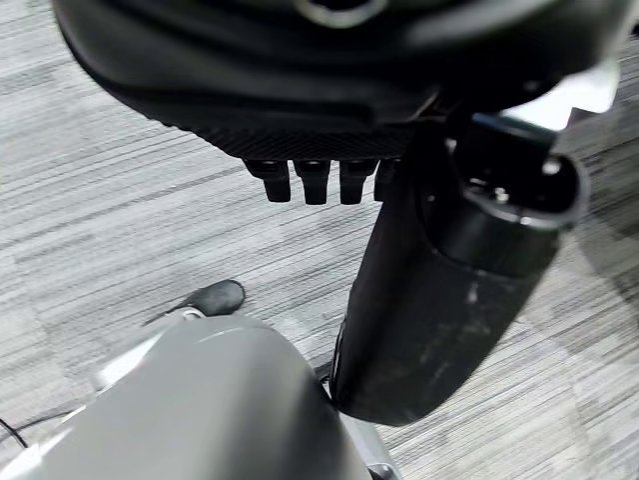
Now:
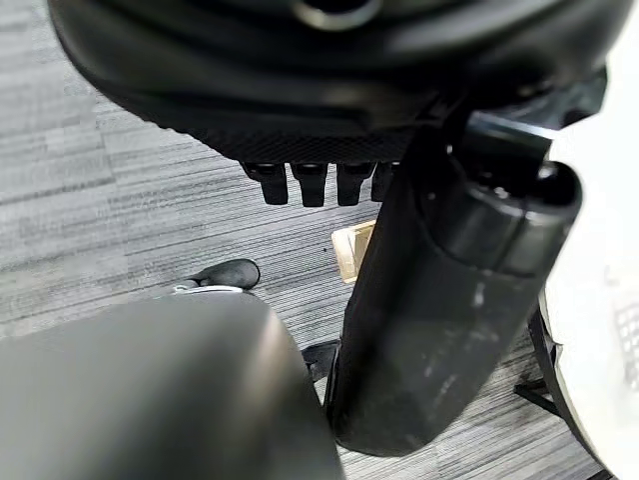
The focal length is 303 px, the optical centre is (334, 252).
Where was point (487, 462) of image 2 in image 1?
[622, 400]
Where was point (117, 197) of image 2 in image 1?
hidden
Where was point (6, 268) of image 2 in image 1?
[183, 246]
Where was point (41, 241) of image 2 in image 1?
[210, 219]
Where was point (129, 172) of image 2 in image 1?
hidden
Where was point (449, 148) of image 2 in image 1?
on the gripper
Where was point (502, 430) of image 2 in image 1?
[633, 367]
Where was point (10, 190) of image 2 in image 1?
[180, 177]
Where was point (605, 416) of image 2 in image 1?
out of view
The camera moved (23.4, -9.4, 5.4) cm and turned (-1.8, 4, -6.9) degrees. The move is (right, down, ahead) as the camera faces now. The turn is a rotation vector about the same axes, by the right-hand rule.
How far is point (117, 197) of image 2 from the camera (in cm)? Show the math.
Same point in image 1: hidden, so can't triangulate
Depth by eye ≈ 54.7 cm
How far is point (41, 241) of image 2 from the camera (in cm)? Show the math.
Same point in image 1: (210, 219)
Lens distortion: small
Corrected for the turn = (210, 219) rotated by (1.8, -4, 6.9) degrees = (190, 192)
Parallax in x = 190 - 41 = 149 px
Pixels from centre = 190 - 334 = -144 px
Depth = (focal length * move right - pixels from centre * move ahead) / parallax = (303 * 23.4 - (-144) * 5.4) / 149 = (7090.2 - (-777.6)) / 149 = 7867.8 / 149 = 52.8 cm
